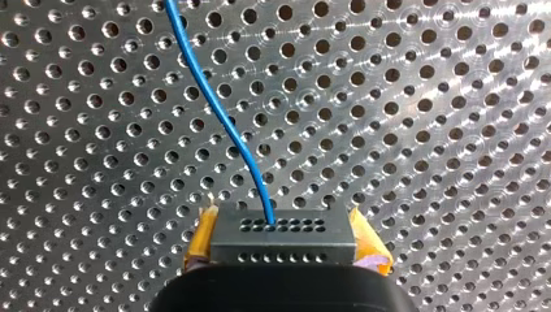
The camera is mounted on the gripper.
Of the point at (61, 229) and the point at (374, 261), the more distant from the viewpoint is the point at (61, 229).
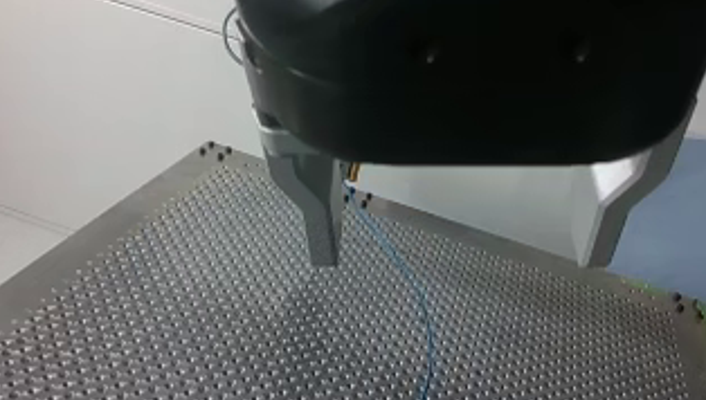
Of the point at (14, 225) and the point at (178, 79), the more distant from the viewpoint is the point at (14, 225).
